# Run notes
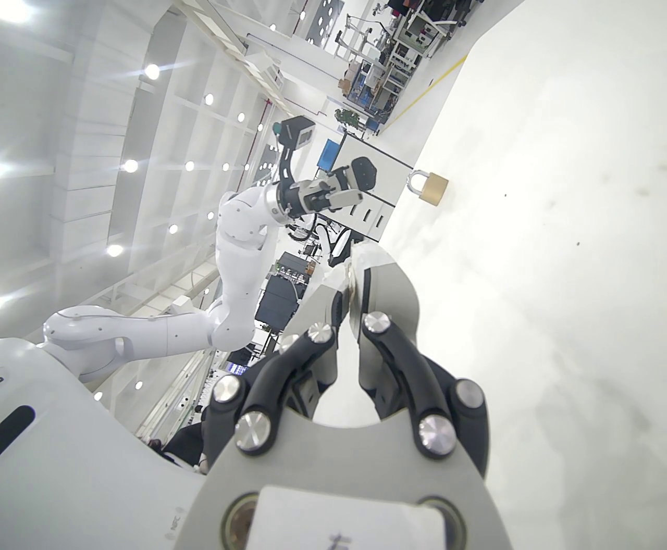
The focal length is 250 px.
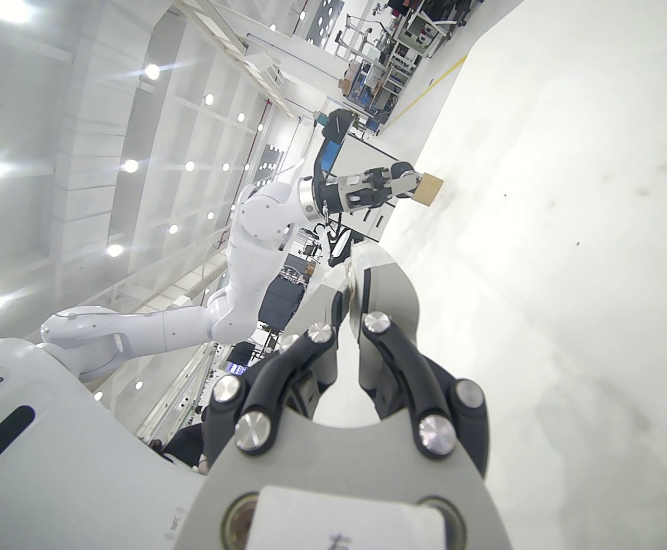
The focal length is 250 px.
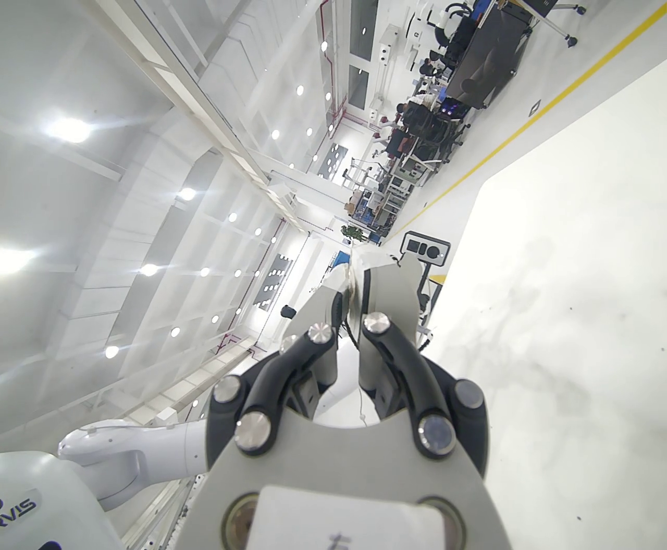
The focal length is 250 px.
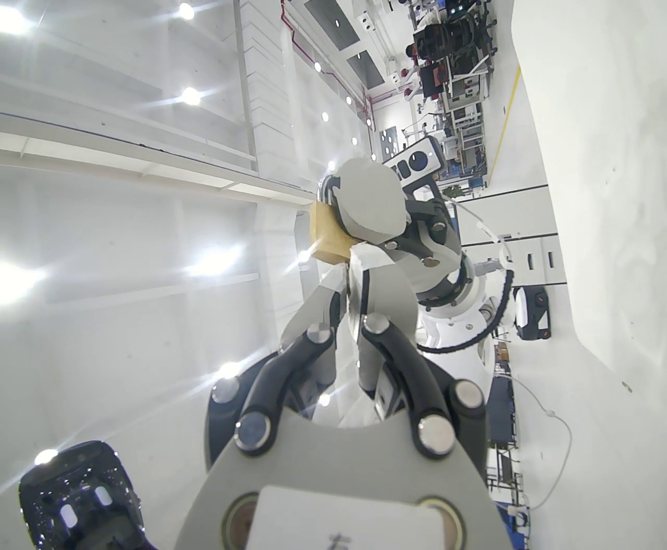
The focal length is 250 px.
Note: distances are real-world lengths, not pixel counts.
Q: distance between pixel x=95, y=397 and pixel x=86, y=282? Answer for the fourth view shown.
approximately 104.1 cm
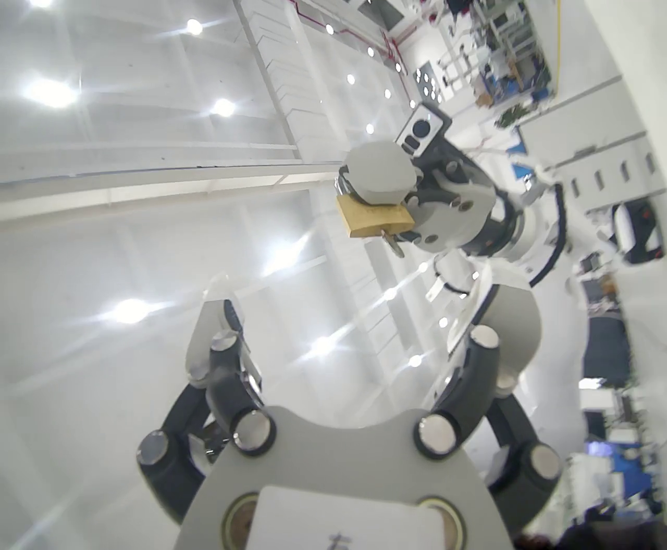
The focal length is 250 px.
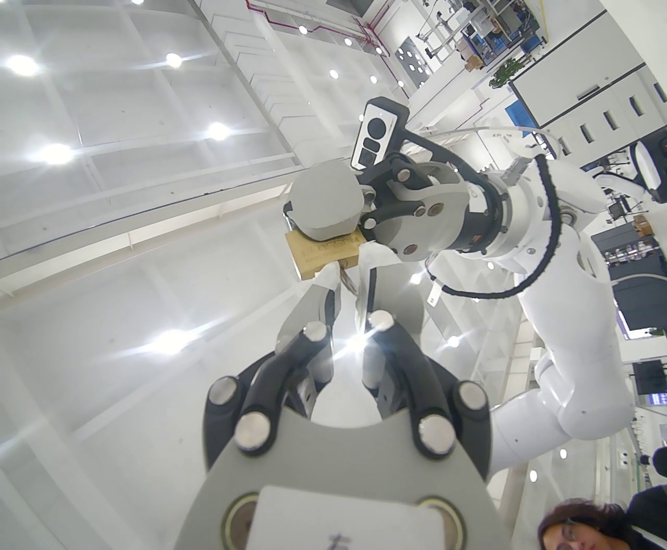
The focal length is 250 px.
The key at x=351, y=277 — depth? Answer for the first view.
approximately 11.3 cm
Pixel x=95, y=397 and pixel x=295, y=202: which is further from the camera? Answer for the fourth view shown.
pixel x=295, y=202
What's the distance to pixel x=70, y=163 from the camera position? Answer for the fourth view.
approximately 211.8 cm
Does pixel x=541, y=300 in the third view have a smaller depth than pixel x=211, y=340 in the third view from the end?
yes
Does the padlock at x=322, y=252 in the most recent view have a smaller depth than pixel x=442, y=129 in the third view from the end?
yes
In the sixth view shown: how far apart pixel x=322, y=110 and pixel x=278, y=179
approximately 171.0 cm
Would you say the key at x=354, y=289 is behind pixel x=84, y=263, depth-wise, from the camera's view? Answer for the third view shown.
no
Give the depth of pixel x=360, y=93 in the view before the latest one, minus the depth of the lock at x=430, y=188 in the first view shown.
440.4 cm
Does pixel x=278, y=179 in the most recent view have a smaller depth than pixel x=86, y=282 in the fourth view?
no
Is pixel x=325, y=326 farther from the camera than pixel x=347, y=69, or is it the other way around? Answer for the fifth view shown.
pixel x=347, y=69
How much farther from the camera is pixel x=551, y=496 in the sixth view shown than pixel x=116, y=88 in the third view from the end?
92.4 cm
